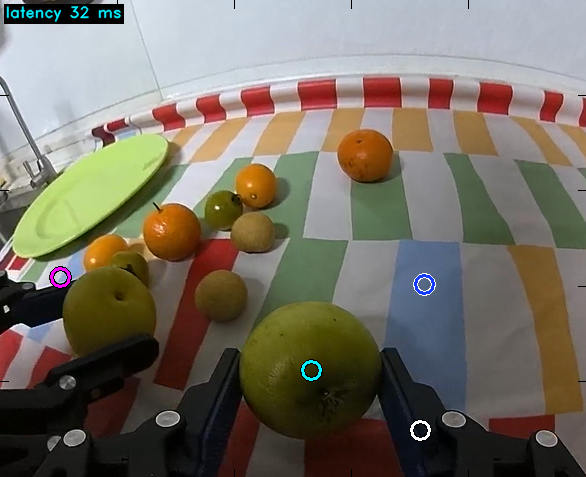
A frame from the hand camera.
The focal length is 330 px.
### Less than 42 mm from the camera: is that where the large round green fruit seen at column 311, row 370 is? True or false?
False.

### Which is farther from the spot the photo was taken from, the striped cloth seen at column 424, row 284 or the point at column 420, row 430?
The striped cloth seen at column 424, row 284.

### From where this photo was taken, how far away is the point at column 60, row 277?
239 mm.

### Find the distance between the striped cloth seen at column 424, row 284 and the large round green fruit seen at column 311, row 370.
105 mm.

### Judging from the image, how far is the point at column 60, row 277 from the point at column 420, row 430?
293 mm.

